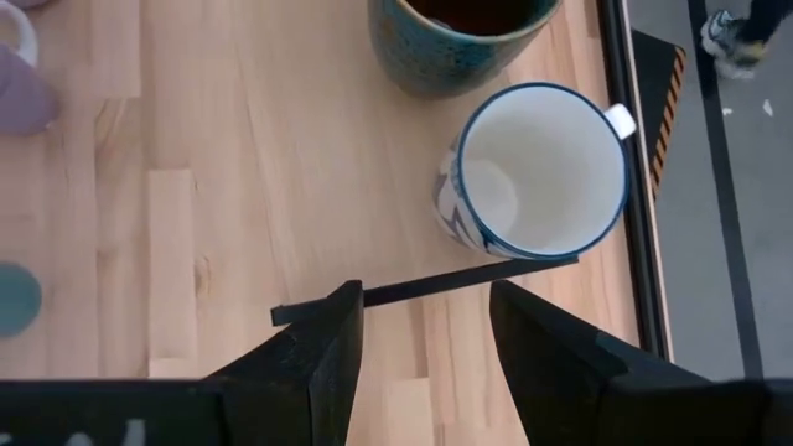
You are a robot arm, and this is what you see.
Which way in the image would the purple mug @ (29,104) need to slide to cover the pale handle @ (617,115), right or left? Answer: Right
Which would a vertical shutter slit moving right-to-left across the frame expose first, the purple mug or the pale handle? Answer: The pale handle
